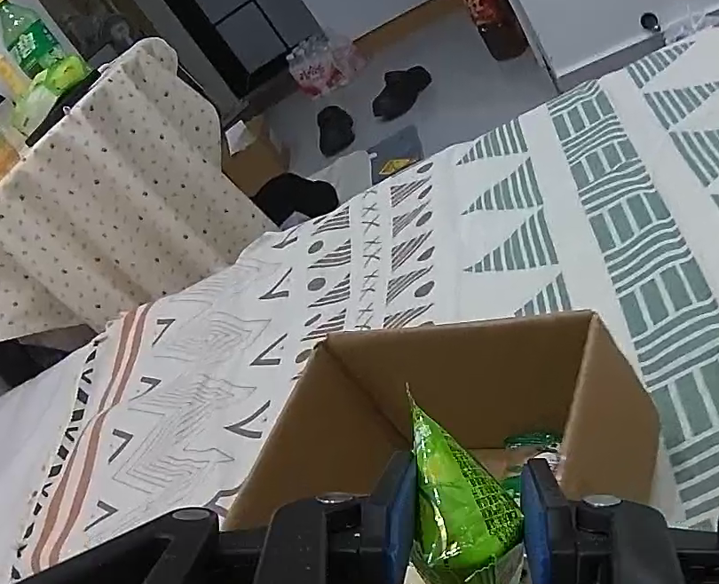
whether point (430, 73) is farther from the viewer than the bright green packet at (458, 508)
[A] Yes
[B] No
[A]

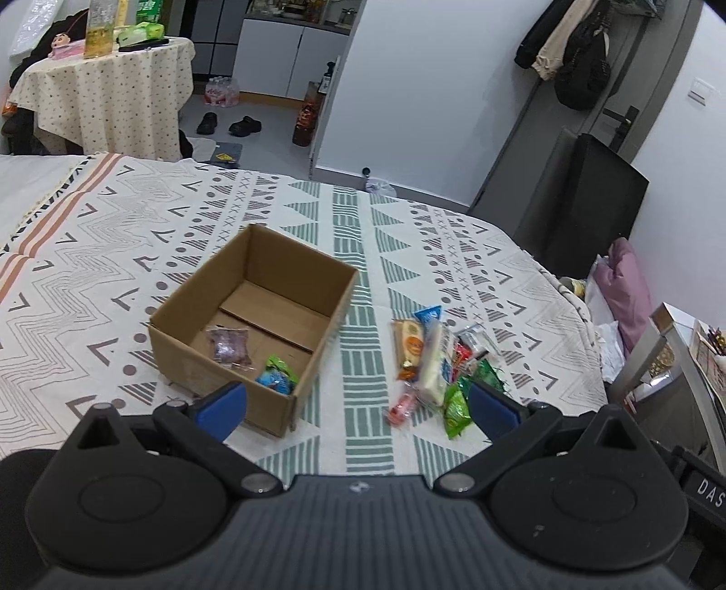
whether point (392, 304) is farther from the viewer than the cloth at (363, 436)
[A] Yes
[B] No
[A]

